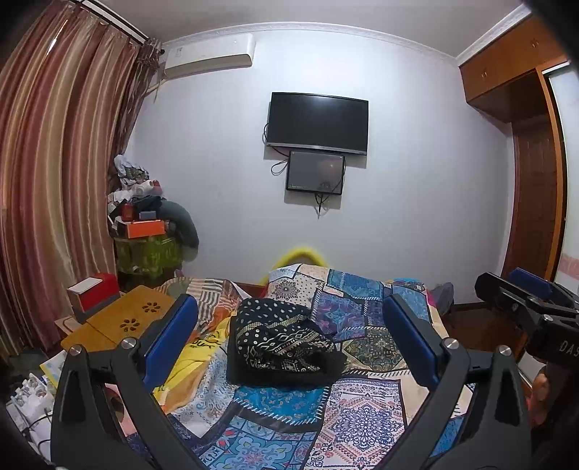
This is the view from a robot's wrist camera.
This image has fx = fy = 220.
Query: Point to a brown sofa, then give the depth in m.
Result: Not in frame.
Query: Give a pixel on a yellow cloth, and its distance along the optical axis in m.
Result: <203, 351>, 0.47 m
Query: Of the two, the dark patterned garment @ <284, 344> and pixel <354, 310>, which one is farther back?
Result: Pixel <354, 310>.
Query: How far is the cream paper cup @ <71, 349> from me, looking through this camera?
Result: Not found.
